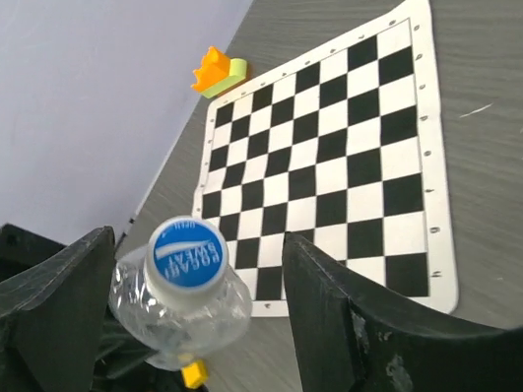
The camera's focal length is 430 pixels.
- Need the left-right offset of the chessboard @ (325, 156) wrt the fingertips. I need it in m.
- Maybe 0.135 m right.
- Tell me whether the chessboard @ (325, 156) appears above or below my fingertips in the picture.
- In the picture, the chessboard @ (325, 156) is above the fingertips.
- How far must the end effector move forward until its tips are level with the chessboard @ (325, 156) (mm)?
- Close to 247 mm.
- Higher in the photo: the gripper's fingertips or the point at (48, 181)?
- The point at (48, 181) is higher in the photo.
